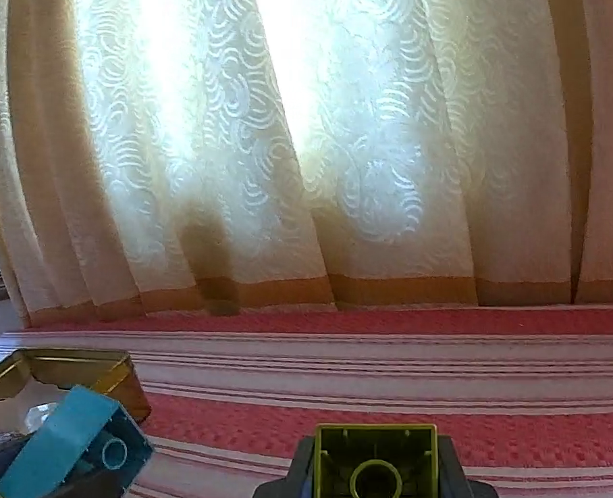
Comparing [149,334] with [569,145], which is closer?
[569,145]

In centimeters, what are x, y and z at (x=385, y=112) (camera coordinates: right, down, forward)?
(6.8, -12.9, 36.8)

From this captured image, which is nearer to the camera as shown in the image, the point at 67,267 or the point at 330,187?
the point at 330,187

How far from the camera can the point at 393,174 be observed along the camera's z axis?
38.7 cm

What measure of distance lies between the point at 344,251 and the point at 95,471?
34.2 centimetres

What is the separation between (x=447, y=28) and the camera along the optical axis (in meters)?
0.35

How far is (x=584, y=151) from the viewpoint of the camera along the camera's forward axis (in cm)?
32.4

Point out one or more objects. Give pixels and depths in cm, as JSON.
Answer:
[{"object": "small green building block", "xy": [376, 484], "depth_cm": 9.0}]

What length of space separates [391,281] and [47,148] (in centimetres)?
48.6

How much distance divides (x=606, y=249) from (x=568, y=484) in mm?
275

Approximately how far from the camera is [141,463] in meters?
0.15

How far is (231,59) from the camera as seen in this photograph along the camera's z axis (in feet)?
1.25

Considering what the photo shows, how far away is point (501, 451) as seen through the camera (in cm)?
20.0

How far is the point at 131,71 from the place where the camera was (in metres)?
0.44

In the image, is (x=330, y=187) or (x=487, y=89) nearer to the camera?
(x=487, y=89)

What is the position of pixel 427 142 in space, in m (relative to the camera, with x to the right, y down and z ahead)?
(0.107, -0.102, 0.364)

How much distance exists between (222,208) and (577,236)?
37.6cm

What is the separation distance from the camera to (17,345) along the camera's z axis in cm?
54.1
